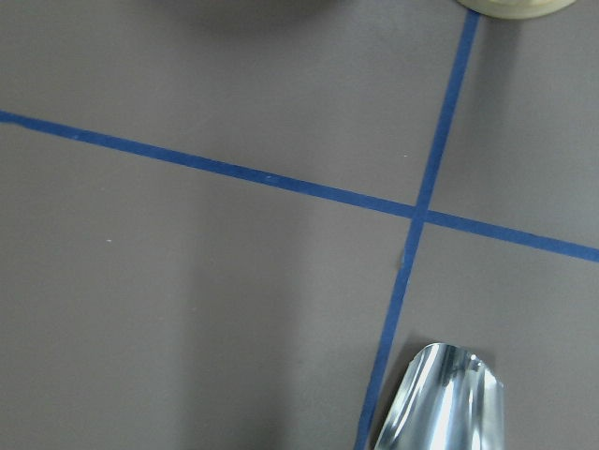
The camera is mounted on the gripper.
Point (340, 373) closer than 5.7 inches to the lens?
No

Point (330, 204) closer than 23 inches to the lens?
Yes

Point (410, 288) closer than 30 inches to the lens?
Yes

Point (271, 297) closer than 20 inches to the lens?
Yes

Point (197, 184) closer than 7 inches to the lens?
No

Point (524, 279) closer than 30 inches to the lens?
Yes

